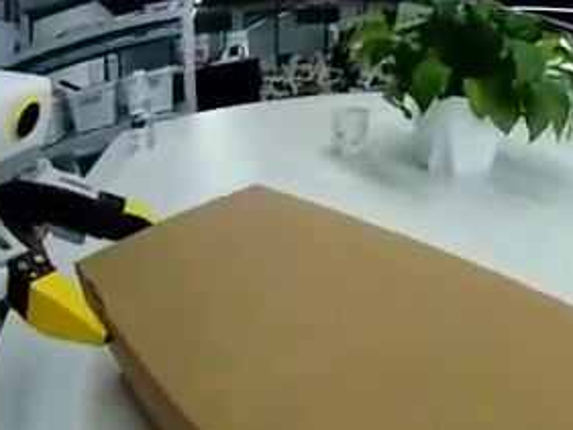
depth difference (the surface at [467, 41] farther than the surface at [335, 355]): 15.4 inches
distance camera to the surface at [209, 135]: 44.1 inches
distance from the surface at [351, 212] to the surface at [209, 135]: 27.3 inches
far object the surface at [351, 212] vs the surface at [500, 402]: The surface at [351, 212]
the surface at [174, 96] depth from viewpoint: 91.1 inches
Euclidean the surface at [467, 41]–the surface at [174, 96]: 79.9 inches
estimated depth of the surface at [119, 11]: 124.0 inches
